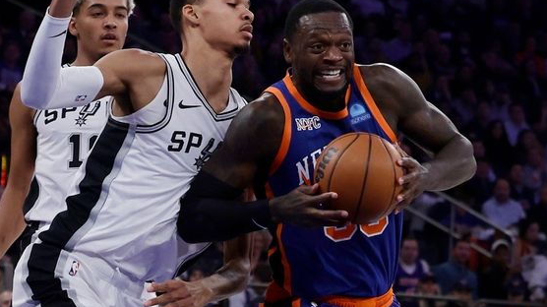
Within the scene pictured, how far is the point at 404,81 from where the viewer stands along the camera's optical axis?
4916 millimetres

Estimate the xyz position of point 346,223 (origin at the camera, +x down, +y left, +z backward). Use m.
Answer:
(0.25, -0.26, -4.50)

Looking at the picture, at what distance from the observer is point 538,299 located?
43.6 feet

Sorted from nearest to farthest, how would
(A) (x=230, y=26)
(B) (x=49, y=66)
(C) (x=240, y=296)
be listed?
1. (B) (x=49, y=66)
2. (A) (x=230, y=26)
3. (C) (x=240, y=296)

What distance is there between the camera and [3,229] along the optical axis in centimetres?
569

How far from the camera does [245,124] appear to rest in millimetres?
4663

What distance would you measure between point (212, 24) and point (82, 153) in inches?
34.0

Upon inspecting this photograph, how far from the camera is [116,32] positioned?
5.72 metres

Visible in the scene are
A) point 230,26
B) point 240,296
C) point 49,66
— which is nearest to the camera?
point 49,66

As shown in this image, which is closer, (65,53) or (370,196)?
(370,196)

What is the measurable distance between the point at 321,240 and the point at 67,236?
0.98m

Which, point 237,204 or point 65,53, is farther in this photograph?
point 65,53

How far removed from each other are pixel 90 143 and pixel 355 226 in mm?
1373

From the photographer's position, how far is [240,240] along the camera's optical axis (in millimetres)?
5221

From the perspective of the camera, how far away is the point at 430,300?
12.2m

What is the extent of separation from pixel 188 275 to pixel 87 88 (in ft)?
22.0

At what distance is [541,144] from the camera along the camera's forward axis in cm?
1625

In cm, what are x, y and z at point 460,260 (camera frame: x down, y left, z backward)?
(113, -198, -1333)

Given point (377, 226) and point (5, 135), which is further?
point (5, 135)

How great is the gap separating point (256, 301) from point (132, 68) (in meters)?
6.10

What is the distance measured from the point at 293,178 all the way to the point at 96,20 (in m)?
1.51

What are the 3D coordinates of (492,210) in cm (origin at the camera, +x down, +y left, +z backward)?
(65, -251, -1451)

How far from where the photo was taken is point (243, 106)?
499cm
